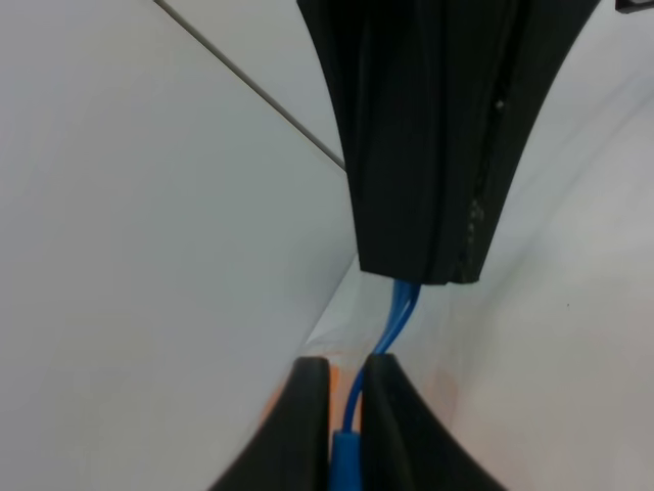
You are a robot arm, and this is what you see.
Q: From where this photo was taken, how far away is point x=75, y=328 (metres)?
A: The depth is 0.381 m.
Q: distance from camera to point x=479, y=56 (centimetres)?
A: Roughly 11.0 cm.
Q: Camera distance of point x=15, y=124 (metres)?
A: 0.376 m, roughly.
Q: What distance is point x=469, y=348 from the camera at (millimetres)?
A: It's 337 mm away.
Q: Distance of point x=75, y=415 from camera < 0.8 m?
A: yes
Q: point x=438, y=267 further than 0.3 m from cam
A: no
